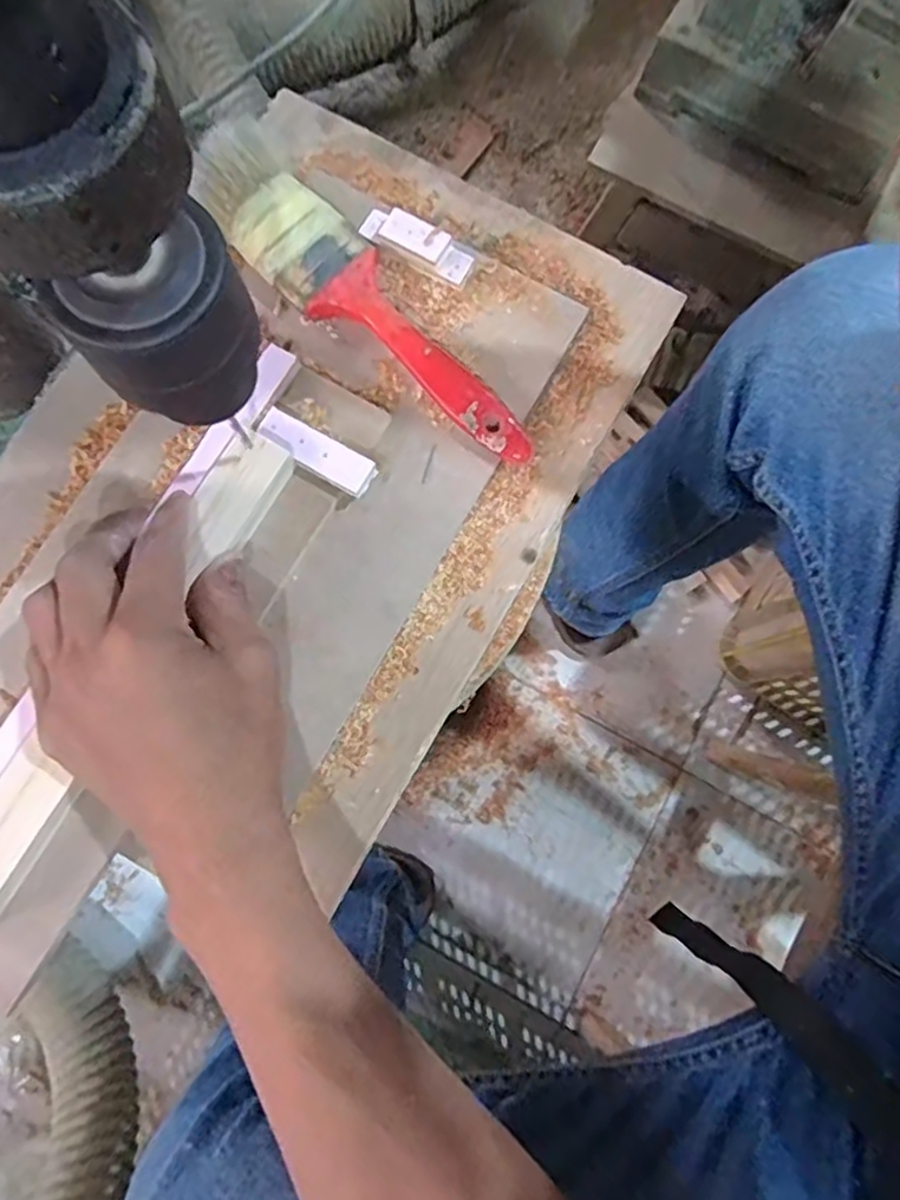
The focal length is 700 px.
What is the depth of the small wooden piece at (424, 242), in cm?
34.7
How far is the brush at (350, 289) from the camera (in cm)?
33.3
